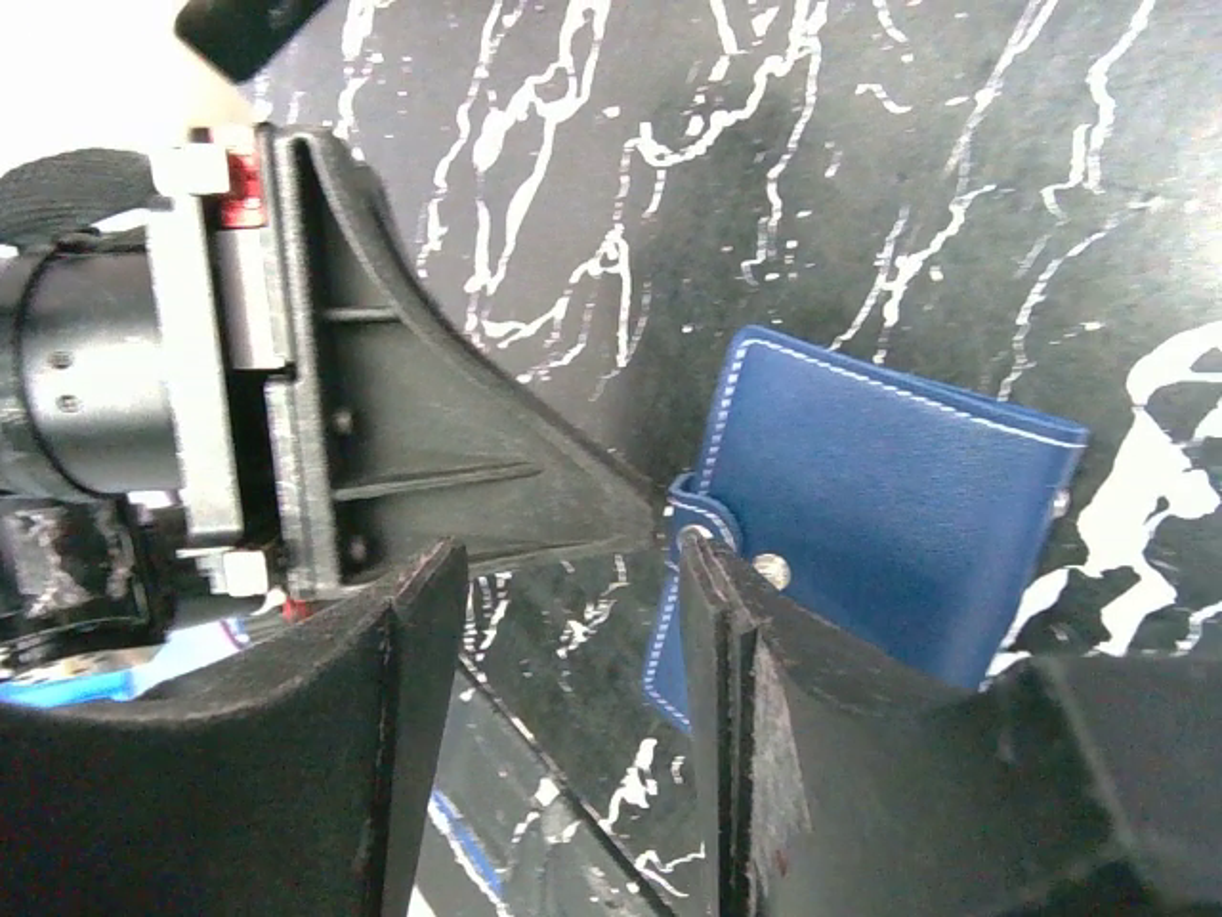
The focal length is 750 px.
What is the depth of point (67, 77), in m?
0.46
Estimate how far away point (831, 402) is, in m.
0.16
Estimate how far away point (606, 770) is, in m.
0.25
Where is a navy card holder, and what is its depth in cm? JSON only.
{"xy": [888, 495], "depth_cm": 15.2}
